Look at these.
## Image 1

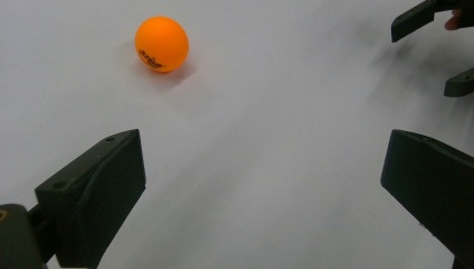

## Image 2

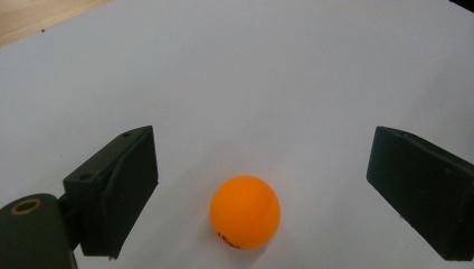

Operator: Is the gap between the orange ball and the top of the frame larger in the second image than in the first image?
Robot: yes
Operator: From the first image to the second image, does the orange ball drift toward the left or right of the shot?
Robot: right
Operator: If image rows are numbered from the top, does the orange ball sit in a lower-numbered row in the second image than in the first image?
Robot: no
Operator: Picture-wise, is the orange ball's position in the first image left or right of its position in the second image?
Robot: left
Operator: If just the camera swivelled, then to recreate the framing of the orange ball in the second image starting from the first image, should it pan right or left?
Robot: left
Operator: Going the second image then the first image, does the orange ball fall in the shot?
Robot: no
